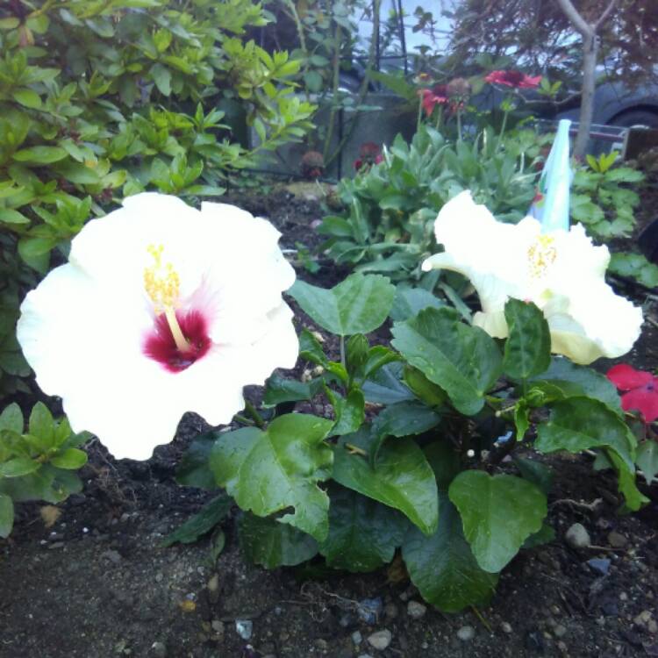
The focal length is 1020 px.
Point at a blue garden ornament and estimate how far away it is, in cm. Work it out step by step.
Position in the image: (554, 184)
Edge pixels: (547, 232), (564, 118)
Size in pixels = sqrt((564 - 547)^2 + (232 - 118)^2) = 115 px
Physical size: about 11.4 cm
Distance from the camera = focal length * physical size / size in pixels = 1020 * 11.4 / 115 = 101.1 cm
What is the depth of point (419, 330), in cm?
65.8
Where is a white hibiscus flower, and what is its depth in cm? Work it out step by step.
Position in the image: (160, 319)
Edge pixels: (41, 388), (278, 251)
Size in pixels = sqrt((278 - 41)^2 + (388 - 251)^2) = 274 px
Physical size: about 16.1 cm
Distance from the camera = focal length * physical size / size in pixels = 1020 * 16.1 / 274 = 59.9 cm
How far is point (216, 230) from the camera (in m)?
0.615
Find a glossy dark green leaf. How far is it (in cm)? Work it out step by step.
Position in the image: (446, 549)
Edge pixels: (433, 444), (453, 611)
Size in pixels = sqrt((453 - 433)^2 + (611 - 444)^2) = 168 px
Physical size: about 10.8 cm
Distance from the camera = focal length * physical size / size in pixels = 1020 * 10.8 / 168 = 65.6 cm
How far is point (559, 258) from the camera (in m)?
0.670
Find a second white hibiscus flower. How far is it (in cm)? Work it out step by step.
Position in the image: (537, 279)
Edge pixels: (437, 218), (635, 339)
Size in pixels = sqrt((635 - 437)^2 + (339 - 218)^2) = 232 px
Physical size: about 15.0 cm
Distance from the camera = focal length * physical size / size in pixels = 1020 * 15.0 / 232 = 65.9 cm
